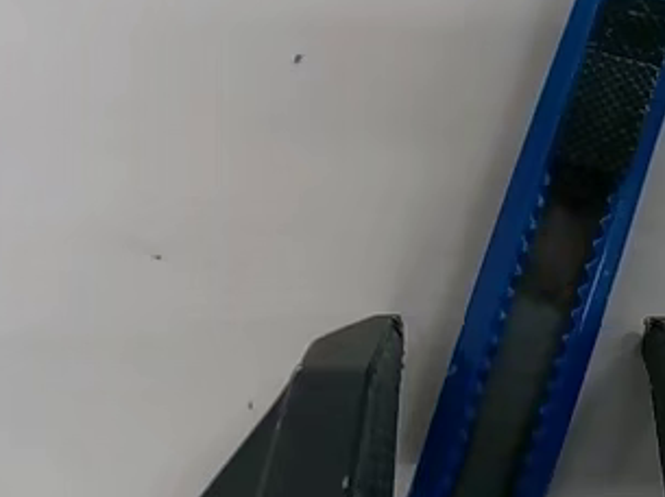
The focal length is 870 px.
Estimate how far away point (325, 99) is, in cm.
11.9
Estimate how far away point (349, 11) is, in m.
0.121
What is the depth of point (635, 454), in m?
0.105
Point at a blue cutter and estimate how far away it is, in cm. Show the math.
Position in the image: (496, 437)
Edge pixels: (483, 264), (604, 303)
Apparent span = sqrt((604 - 483)^2 + (303 - 264)^2) = 127 px
Physical span: about 1.5 cm
Depth = focal length * physical span / apparent span = 870 * 1.5 / 127 = 10.3 cm
